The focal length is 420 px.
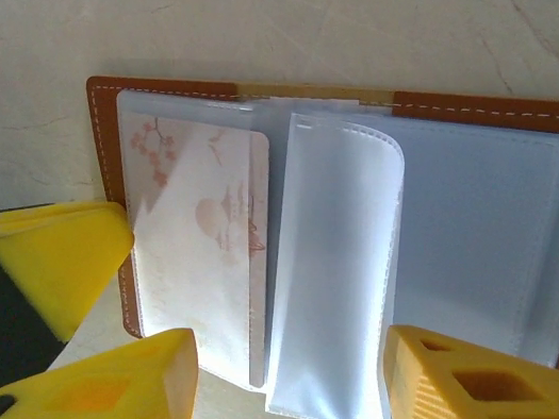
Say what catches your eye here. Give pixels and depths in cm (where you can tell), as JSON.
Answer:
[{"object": "loose clear leaf", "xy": [335, 277]}, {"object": "card holder", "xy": [107, 138], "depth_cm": 14.8}]

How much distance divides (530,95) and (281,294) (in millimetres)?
81

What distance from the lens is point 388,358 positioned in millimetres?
88

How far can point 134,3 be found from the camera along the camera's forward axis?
128mm

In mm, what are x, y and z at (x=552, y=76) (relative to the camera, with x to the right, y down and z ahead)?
(58, -29, 87)

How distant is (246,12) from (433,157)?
64 millimetres

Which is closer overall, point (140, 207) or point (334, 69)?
point (334, 69)

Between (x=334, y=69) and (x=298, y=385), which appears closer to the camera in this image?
(x=334, y=69)

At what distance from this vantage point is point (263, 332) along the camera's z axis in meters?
0.131

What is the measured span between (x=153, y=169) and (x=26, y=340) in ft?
0.194

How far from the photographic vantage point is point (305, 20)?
107 mm

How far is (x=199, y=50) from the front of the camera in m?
0.123

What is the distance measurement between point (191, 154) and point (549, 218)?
93mm

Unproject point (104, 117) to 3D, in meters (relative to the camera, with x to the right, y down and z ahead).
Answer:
(-0.062, -0.033, 0.146)

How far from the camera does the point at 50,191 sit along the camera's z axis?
17.6 centimetres

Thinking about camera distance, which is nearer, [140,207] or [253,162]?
[253,162]

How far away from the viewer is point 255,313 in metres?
0.130

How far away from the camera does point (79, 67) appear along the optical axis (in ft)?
0.482
